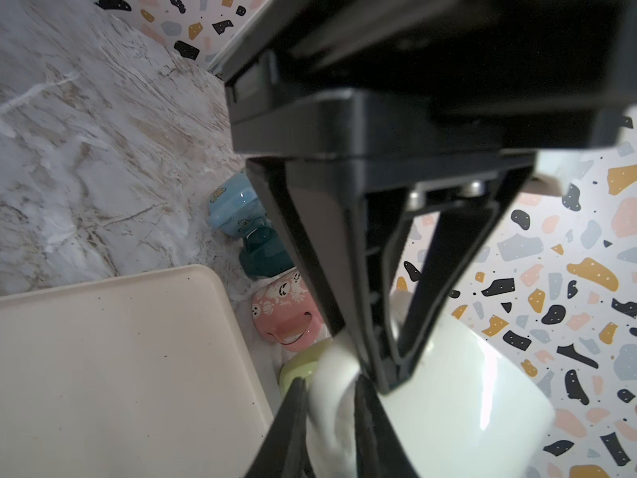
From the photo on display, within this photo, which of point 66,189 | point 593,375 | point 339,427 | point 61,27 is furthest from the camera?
point 593,375

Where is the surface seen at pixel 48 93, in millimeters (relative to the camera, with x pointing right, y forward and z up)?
(-298, 312, 151)

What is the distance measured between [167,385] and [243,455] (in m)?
0.118

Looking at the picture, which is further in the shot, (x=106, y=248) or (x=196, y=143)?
(x=196, y=143)

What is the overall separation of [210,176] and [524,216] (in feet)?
1.884

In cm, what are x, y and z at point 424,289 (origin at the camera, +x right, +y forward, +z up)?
(3.5, 8.6, -1.6)

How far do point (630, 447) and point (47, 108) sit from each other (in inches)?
38.19

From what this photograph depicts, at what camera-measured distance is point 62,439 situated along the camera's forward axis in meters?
0.208

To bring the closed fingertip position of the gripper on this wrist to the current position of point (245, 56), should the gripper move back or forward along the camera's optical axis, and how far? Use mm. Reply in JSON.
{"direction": "back", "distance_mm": 26}

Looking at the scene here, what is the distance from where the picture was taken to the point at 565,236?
457 millimetres

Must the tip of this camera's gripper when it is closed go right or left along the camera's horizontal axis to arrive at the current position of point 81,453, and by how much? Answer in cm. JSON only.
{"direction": "left", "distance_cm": 18.1}

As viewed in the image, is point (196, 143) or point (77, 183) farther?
point (196, 143)

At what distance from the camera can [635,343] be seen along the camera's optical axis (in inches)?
16.96

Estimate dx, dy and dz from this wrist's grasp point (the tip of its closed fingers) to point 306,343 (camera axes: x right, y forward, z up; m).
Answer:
(-0.017, 0.242, -0.072)

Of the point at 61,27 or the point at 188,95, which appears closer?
the point at 61,27

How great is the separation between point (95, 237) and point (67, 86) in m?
0.187

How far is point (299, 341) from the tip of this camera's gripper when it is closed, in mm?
251

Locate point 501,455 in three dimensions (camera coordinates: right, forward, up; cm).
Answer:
(6.3, 8.9, -6.9)

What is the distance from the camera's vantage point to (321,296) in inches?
3.52

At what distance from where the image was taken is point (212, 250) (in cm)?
40.8

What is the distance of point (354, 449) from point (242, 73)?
0.368 ft

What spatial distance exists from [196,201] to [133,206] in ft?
0.320

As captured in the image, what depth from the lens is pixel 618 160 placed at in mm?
421

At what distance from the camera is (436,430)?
0.089m

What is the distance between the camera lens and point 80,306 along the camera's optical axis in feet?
0.817

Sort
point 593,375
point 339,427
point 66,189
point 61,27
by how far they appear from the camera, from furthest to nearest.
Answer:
point 593,375, point 61,27, point 66,189, point 339,427

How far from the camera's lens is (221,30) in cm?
62.4
